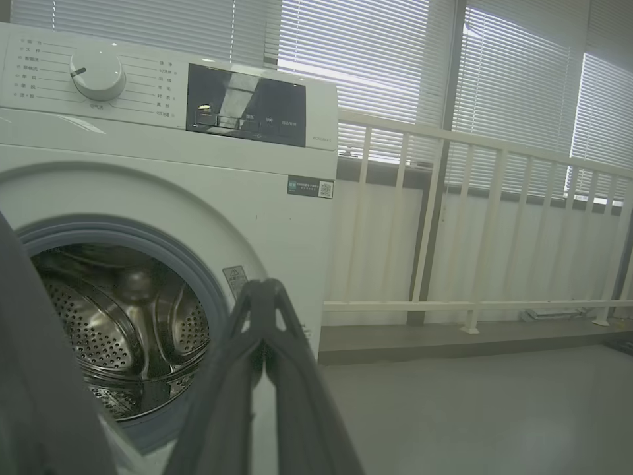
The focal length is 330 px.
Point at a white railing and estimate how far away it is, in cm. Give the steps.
Pixel: (628, 180)
Edges: (487, 309), (512, 142)
Size in the image = sqrt((512 - 487)**2 + (309 - 142)**2) = 169 px
Actual size ~ 73.5 cm
Distance from the camera = focal length * actual size / size in the image = 330 * 73.5 / 169 = 143.5 cm
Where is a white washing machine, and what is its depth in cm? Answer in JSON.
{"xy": [156, 150], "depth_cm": 36.8}
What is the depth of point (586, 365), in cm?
133.2
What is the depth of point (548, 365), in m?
1.32
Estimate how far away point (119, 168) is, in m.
0.35
